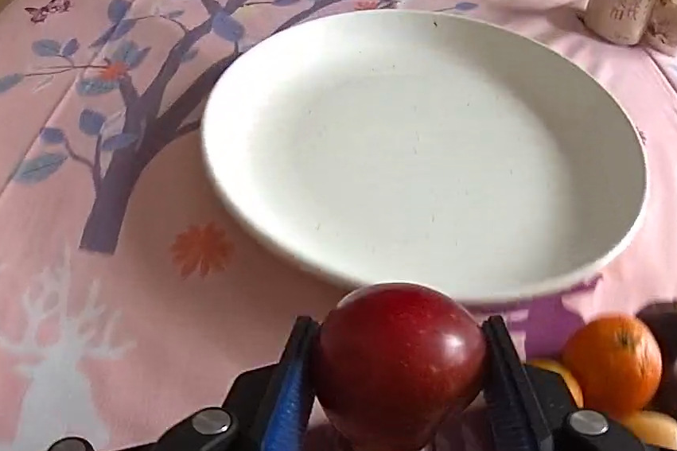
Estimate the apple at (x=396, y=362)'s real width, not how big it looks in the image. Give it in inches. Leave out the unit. 1.5
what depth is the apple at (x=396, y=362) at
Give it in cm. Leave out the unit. 9.4
